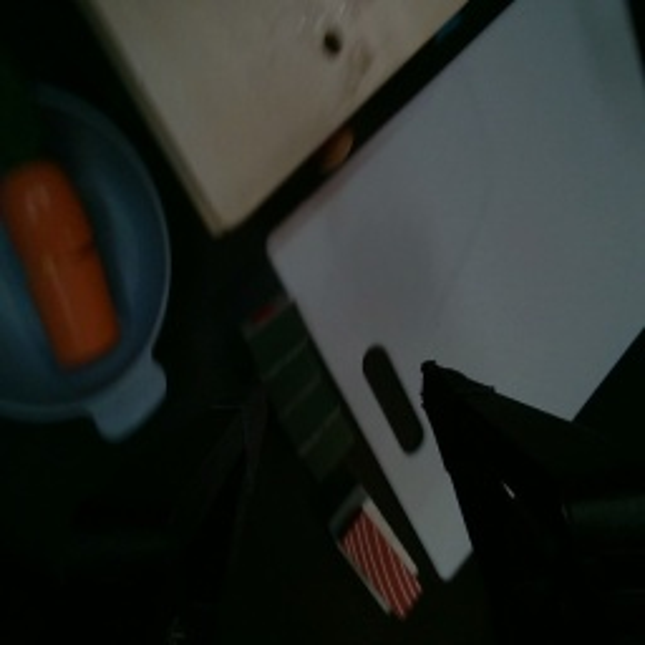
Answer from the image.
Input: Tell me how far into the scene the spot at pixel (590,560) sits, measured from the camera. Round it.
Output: 7 cm
